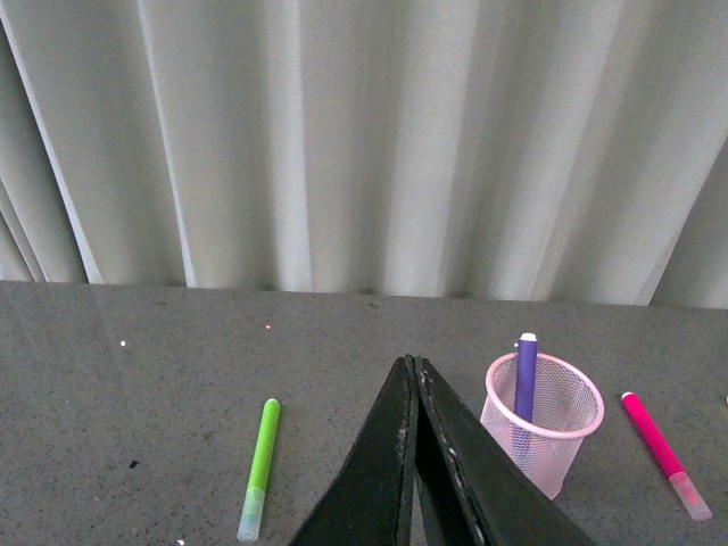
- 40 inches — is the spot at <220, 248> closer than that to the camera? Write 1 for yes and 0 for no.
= 1
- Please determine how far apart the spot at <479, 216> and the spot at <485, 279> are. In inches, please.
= 3.7
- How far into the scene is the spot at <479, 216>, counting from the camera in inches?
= 24.2
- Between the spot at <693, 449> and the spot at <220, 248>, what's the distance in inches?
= 22.8
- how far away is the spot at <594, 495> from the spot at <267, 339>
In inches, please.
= 14.5
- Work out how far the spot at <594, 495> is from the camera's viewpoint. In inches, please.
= 15.1
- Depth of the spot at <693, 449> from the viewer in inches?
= 17.0
